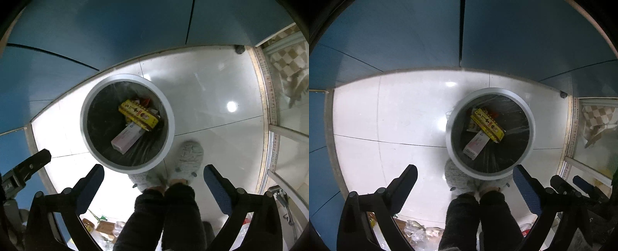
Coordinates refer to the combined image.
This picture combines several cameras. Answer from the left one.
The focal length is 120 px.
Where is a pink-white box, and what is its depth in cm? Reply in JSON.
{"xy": [127, 138], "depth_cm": 36.2}
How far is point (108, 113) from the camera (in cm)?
39.1
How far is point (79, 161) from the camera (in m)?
0.654
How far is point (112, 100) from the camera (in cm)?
37.1
